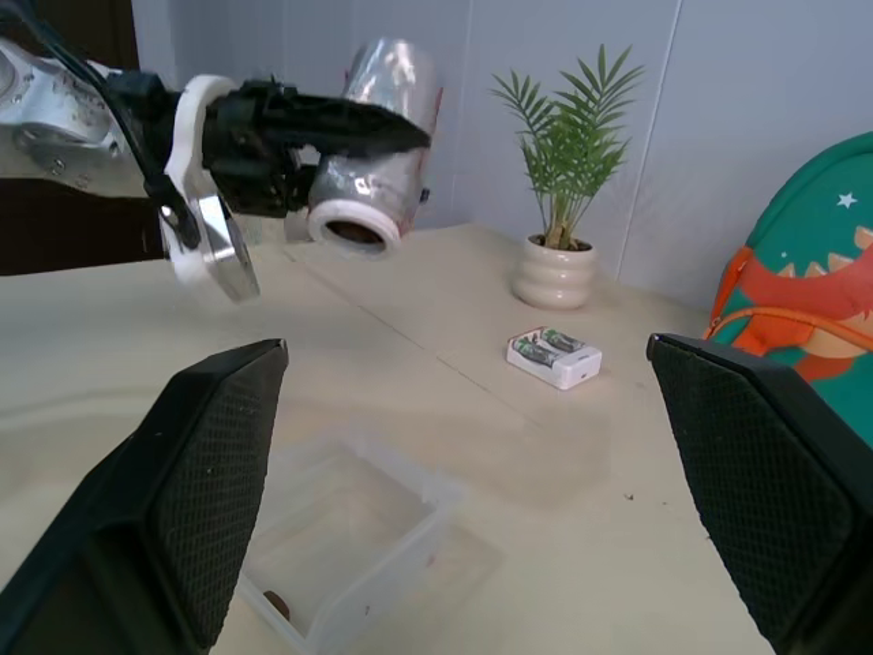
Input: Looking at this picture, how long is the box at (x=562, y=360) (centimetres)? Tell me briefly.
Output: Around 8.2 centimetres long.
